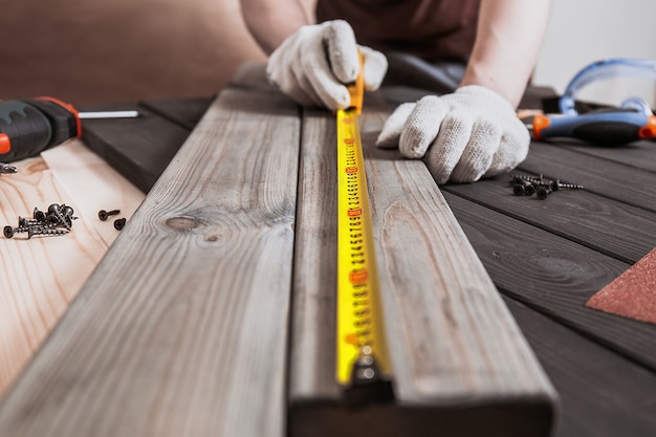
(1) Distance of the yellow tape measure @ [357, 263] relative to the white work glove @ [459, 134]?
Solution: 235 mm
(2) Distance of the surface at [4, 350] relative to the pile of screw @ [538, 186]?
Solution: 481 mm
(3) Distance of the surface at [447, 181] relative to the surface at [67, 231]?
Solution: 341 mm
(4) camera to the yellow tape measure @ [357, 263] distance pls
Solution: 685 mm
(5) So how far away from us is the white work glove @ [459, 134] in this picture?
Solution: 874 mm
